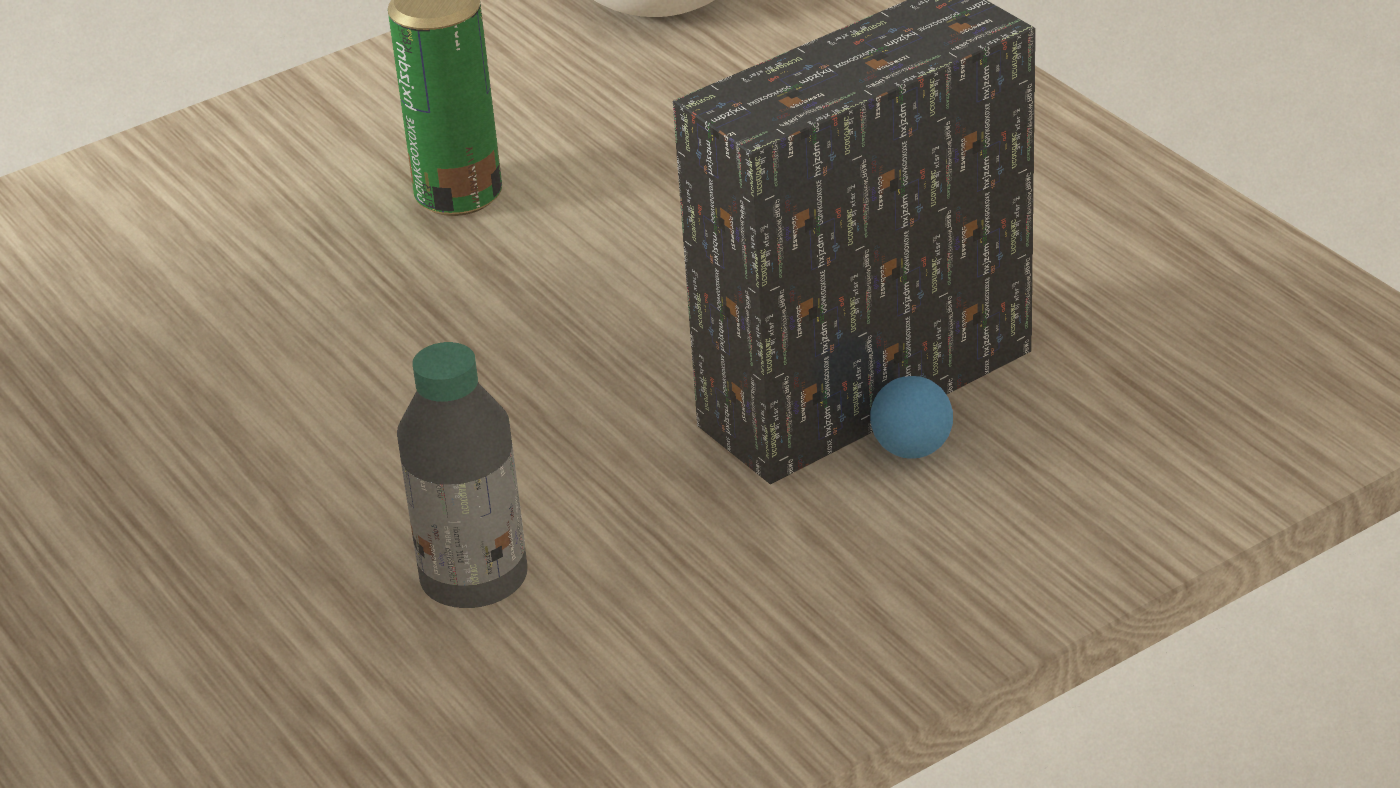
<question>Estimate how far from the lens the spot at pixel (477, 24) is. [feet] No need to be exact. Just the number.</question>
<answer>5</answer>
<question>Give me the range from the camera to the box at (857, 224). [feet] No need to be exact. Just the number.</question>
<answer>5</answer>
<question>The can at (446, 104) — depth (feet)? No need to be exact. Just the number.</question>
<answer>5</answer>
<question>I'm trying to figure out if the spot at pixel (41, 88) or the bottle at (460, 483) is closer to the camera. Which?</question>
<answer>bottle at (460, 483)</answer>
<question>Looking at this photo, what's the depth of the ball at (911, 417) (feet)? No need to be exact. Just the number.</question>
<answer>5</answer>
